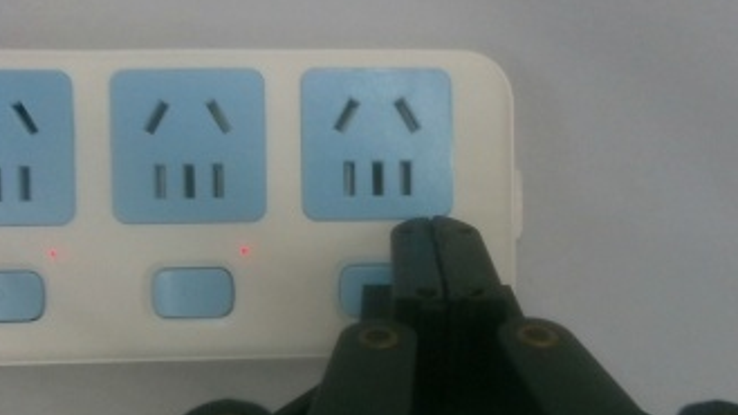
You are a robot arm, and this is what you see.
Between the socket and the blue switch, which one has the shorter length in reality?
the blue switch
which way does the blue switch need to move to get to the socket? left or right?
right
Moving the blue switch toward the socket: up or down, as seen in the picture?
up
